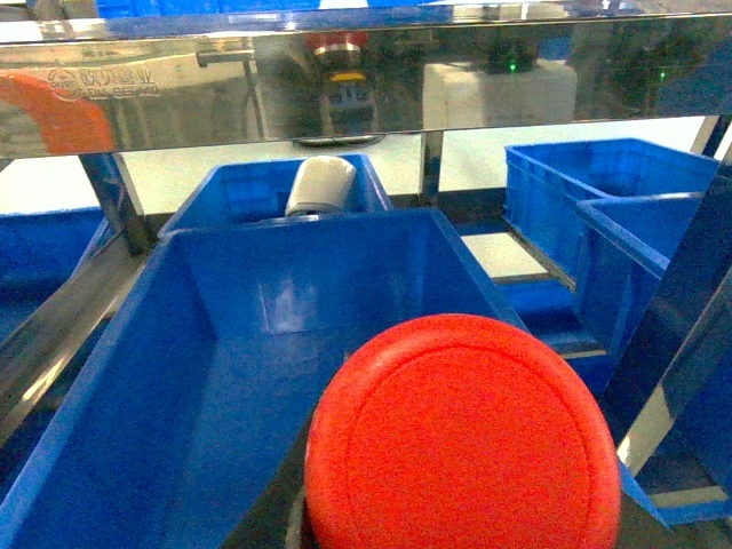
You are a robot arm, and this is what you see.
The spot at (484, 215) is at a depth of 1128 mm.
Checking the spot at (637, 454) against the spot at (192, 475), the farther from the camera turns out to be the spot at (192, 475).
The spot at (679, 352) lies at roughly 306 mm from the camera.
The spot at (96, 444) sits 336 mm from the camera.
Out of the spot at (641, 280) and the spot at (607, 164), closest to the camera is the spot at (641, 280).
